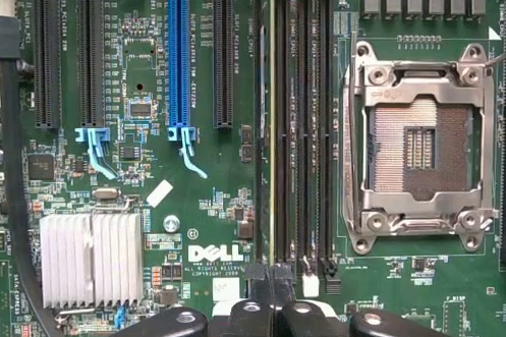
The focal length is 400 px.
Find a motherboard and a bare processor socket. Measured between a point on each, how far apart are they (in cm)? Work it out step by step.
Motherboard: pixel (133, 38), depth ≈ 19.0 cm
Bare processor socket: pixel (420, 143), depth ≈ 19.5 cm
Difference in the image plane ≈ 14.7 cm
Depth difference = 19.5 - 19.0 = 0.5 cm
Total distance = √(difference in the image plane² + depth difference²) = √(14.7² + 0.5²) = 14.7 cm
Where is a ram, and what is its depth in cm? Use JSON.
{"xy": [273, 107], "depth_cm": 18.0}
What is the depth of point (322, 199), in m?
0.193
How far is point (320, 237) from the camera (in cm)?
19.3
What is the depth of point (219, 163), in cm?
19.3
